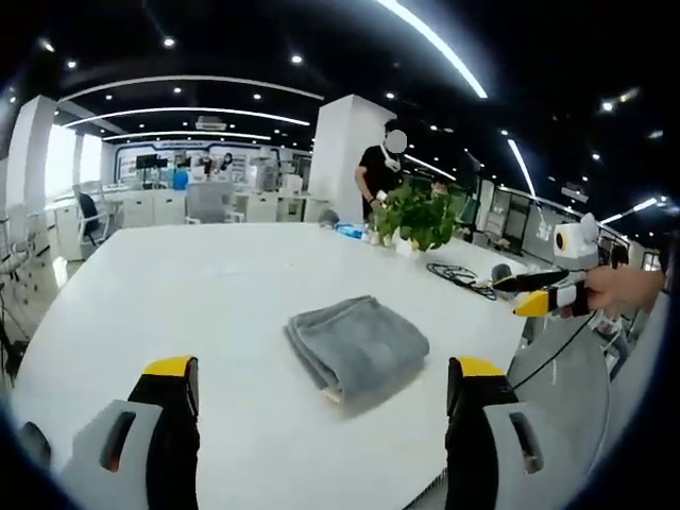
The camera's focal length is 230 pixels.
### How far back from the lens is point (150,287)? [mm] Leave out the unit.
392

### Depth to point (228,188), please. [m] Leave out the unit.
2.418

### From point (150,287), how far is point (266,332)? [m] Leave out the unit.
0.317

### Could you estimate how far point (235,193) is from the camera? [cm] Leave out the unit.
262.2

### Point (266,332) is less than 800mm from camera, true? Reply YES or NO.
YES

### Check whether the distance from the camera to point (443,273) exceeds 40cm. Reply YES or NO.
YES

